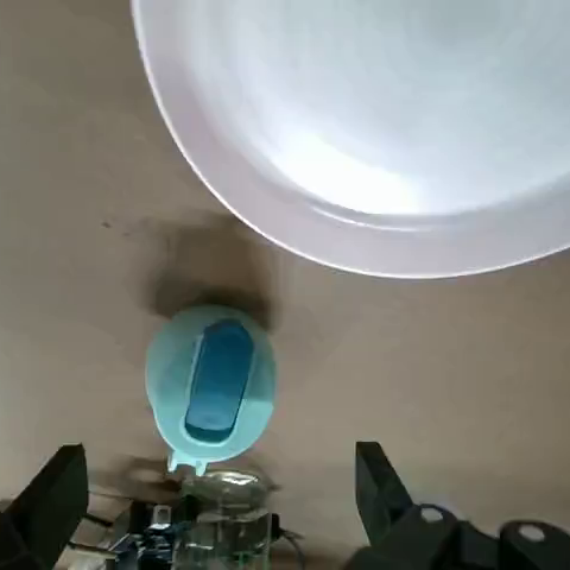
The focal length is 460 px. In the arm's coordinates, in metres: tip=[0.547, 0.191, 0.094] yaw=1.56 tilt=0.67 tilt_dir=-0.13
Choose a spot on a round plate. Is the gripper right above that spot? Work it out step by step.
Round plate: at (392, 137)
Where the gripper would land: (239, 334)
Error right in the image ≈ 0.053 m
Error up in the image ≈ 0.071 m
Image right, in the arm's axes = (cos(yaw), sin(yaw)) = (cos(1.56), sin(1.56)) = (0.011, 1.000)
Image up, in the arm's axes = (-sin(yaw), cos(yaw)) = (-1.000, 0.011)
Move = error right * image right + error up * image up = 0.053 * (0.011, 1.000) + 0.071 * (-1.000, 0.011) = (-0.070, 0.054) m
New position = tip + move = (0.547, 0.191) + (-0.070, 0.054) = (0.477, 0.245) m
Length of the move = sqrt((-0.070)^2 + 0.054^2) = 0.088 m
Lined up (within 0.02 m)? 0.088 >= 0.02, so no
